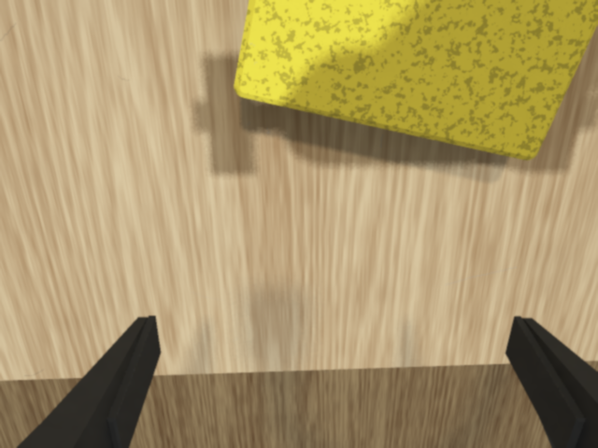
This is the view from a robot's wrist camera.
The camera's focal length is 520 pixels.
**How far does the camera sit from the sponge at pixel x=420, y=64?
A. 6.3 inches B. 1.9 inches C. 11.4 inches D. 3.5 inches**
A

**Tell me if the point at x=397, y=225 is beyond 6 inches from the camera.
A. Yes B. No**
A

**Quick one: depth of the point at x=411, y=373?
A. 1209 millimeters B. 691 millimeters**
A

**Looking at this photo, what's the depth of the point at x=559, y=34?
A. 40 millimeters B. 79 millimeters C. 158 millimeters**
C

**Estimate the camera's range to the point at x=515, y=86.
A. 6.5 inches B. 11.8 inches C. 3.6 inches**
A

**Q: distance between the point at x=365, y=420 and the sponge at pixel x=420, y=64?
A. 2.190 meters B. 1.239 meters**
B

